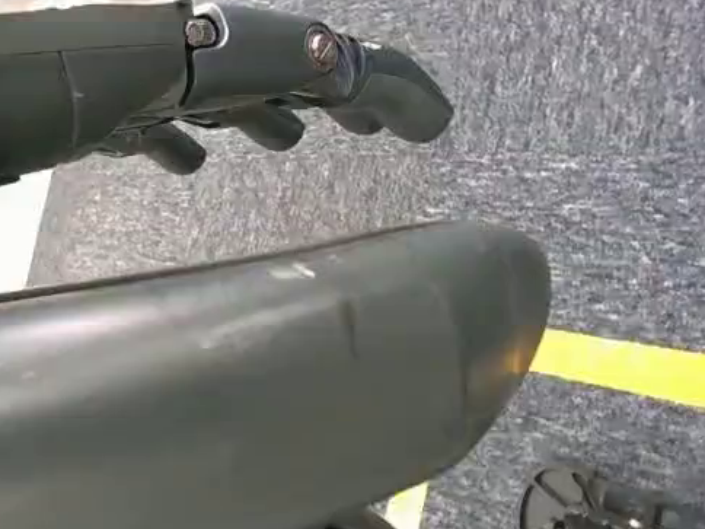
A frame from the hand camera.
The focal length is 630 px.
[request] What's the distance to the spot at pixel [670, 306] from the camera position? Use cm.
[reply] 60.1 centimetres.
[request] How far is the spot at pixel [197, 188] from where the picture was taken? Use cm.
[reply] 110.9 centimetres.
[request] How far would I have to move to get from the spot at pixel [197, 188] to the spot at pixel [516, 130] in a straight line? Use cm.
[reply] 59.3 centimetres.
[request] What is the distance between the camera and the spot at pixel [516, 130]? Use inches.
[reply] 28.9 inches.
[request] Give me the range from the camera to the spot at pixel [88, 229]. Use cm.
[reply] 135.0 centimetres.
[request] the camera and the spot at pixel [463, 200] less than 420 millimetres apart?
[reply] No.
